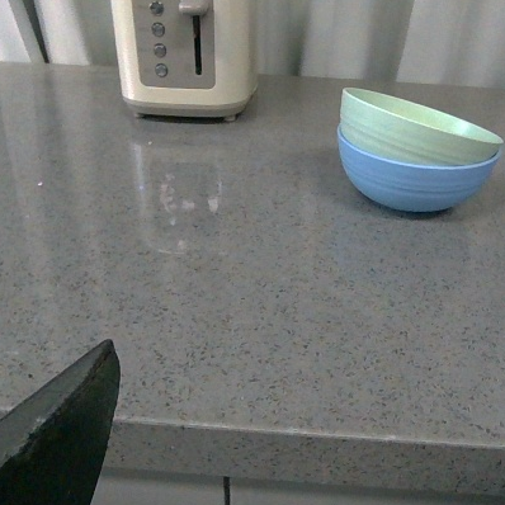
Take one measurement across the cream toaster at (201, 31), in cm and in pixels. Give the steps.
Real size ≈ 15.1 cm
Opposite edges: (114, 31), (255, 31)
Size in pixels = 255 − 114 = 141 px
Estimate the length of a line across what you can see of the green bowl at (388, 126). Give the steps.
Real size ≈ 12.1 cm
Opposite edges: (340, 113), (490, 157)
Size in pixels = √((490 − 340)² + (157 − 113)²) = 156 px
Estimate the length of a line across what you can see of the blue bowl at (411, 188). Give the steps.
Real size ≈ 11.1 cm
Opposite edges: (343, 166), (483, 183)
Size in pixels = √((483 − 343)² + (183 − 166)²) = 141 px
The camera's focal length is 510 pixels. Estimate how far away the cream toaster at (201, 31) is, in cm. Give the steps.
Depth = focal length × real size / size in pixels = 510 × 15.1 / 141 = 54.6 cm
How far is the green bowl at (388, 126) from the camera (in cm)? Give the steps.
Depth = focal length × real size / size in pixels = 510 × 12.1 / 156 = 39.6 cm
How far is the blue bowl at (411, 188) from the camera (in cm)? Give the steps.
Depth = focal length × real size / size in pixels = 510 × 11.1 / 141 = 40.1 cm
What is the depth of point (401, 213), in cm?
42.1
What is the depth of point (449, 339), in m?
0.294
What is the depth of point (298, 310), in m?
0.311
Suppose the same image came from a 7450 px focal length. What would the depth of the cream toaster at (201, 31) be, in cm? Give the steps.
Depth = focal length × real size / size in pixels = 7450 × 15.1 / 141 = 797.8 cm
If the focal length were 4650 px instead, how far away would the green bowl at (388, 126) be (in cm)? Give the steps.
Depth = focal length × real size / size in pixels = 4650 × 12.1 / 156 = 360.7 cm
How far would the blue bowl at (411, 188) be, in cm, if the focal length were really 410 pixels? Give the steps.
Depth = focal length × real size / size in pixels = 410 × 11.1 / 141 = 32.3 cm
